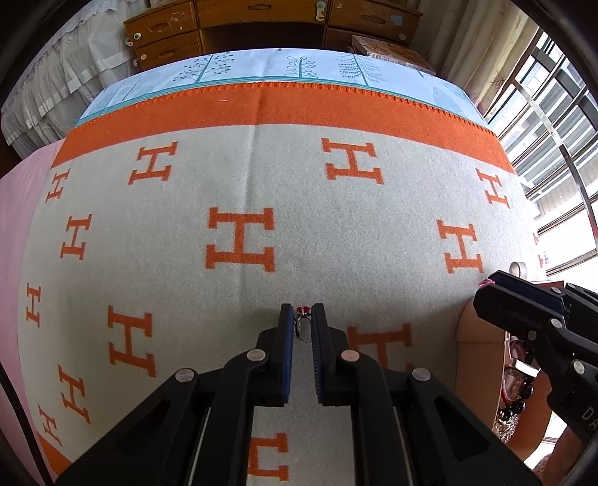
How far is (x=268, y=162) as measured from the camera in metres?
0.167

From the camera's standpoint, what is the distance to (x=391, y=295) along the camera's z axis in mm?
142

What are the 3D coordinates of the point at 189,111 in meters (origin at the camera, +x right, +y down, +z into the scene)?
(-0.112, -0.148, 0.186)

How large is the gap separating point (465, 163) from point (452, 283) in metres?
0.141

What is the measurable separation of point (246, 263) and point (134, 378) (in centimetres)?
12.1

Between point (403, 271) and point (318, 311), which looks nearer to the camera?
point (318, 311)

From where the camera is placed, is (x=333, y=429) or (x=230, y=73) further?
(x=230, y=73)

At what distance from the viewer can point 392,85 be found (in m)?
0.222

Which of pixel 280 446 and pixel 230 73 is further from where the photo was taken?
pixel 230 73

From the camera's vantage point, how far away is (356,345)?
132mm

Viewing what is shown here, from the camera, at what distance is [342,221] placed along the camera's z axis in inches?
6.13

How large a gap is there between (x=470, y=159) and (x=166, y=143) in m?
0.319

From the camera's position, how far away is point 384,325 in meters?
0.136

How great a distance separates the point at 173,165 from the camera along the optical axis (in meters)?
0.164

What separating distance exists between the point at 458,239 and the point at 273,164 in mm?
163

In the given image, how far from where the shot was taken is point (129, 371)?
0.116 m

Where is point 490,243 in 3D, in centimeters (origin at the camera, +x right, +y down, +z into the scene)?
(18.2, -1.0, 16.0)

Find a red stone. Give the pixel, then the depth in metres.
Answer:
(303,310), 0.134 metres

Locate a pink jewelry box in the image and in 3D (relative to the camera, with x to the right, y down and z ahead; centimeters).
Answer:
[482,358], at (12.1, 6.9, 10.2)
